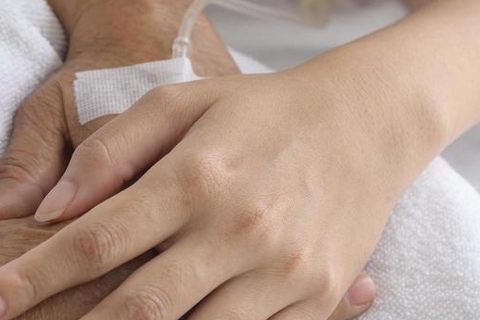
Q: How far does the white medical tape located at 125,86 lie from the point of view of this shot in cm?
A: 65.1
